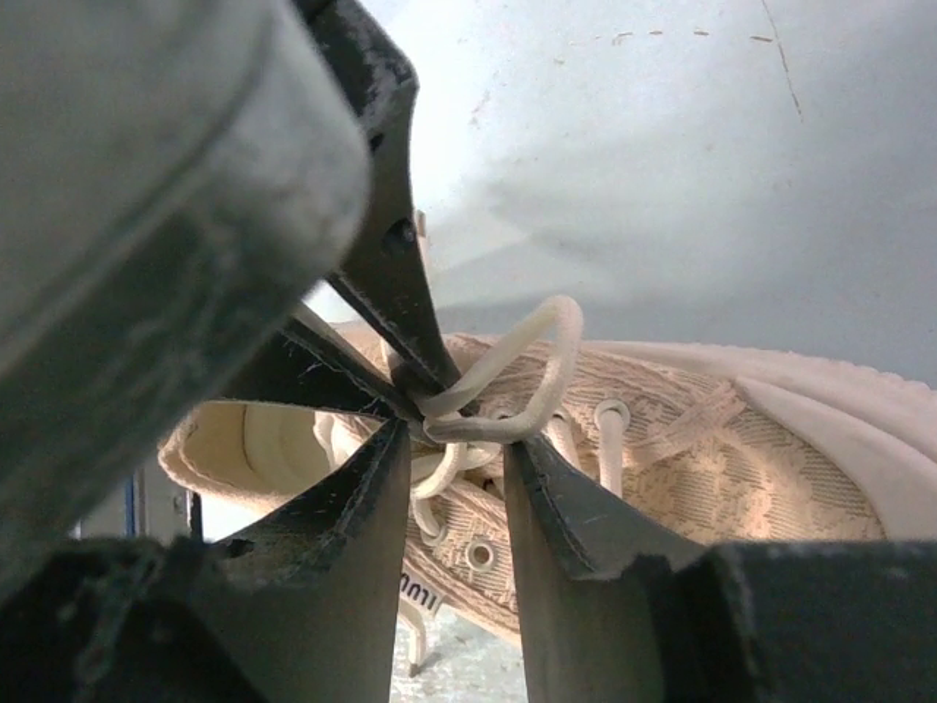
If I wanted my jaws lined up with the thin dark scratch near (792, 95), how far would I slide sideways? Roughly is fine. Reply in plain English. Laterally, the thin dark scratch near (792, 95) lies away from the gripper tips by 10 centimeters to the right.
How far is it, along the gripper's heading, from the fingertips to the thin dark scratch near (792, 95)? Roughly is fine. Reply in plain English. Only counting the approach direction, the thin dark scratch near (792, 95) is forward of the fingertip plane by 10 centimeters.
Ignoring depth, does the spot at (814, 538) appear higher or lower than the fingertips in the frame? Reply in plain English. In the frame, the spot at (814, 538) appears lower than the fingertips.
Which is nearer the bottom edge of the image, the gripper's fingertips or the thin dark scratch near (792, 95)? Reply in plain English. The gripper's fingertips are closer to the bottom edge than the thin dark scratch near (792, 95).
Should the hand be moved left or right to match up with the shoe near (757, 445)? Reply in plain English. Relative to my fingers, the shoe near (757, 445) is on my right.
